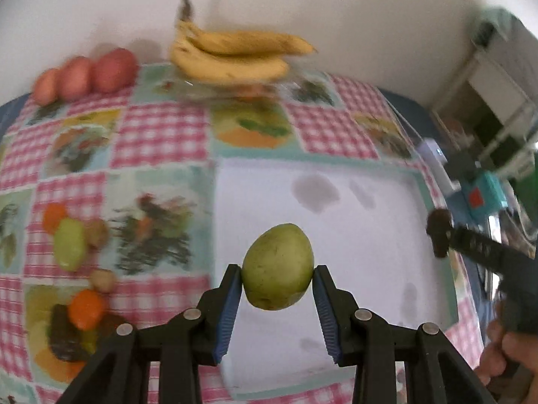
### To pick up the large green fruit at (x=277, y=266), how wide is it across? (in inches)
1.4

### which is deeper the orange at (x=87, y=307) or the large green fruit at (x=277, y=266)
orange

